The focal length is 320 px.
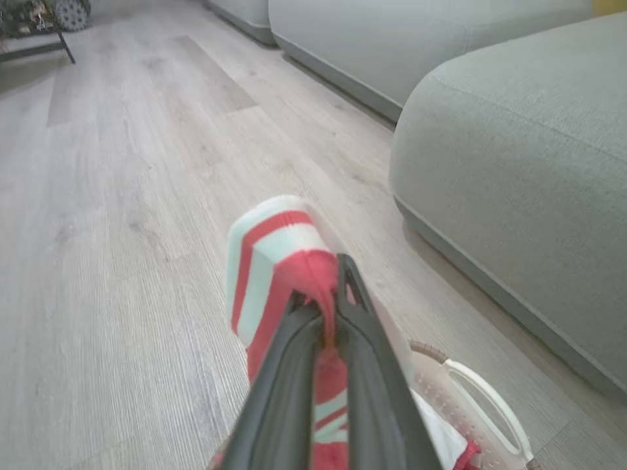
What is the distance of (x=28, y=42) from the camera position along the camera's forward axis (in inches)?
85.07

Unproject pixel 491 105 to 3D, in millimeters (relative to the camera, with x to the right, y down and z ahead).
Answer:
(235, -172, 397)

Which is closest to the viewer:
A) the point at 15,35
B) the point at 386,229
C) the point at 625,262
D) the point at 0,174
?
the point at 625,262

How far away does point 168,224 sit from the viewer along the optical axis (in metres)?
0.790

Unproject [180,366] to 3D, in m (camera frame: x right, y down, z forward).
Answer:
(-0.221, 0.219, 0.550)

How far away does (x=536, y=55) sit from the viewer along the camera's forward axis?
437mm

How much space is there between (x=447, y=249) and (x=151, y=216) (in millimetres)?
693

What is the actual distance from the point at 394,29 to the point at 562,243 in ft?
2.355

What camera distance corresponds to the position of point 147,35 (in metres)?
2.033

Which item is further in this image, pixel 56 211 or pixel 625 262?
pixel 56 211

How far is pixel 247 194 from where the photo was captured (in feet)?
2.770

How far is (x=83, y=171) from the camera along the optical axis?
3.229 ft

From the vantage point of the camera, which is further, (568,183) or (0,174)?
(0,174)

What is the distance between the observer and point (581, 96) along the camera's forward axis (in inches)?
13.64

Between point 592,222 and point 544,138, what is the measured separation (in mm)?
110

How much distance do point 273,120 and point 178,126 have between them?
335 mm

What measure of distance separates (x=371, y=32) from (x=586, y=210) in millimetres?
799

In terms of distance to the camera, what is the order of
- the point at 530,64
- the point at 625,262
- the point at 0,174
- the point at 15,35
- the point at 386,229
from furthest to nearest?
the point at 15,35
the point at 0,174
the point at 386,229
the point at 530,64
the point at 625,262

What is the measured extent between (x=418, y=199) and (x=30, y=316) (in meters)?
0.775

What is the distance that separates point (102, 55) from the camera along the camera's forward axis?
5.928 ft

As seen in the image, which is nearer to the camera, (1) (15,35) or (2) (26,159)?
(2) (26,159)

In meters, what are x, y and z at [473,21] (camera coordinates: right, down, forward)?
(0.350, -0.469, 0.647)

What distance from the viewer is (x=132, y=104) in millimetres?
1298
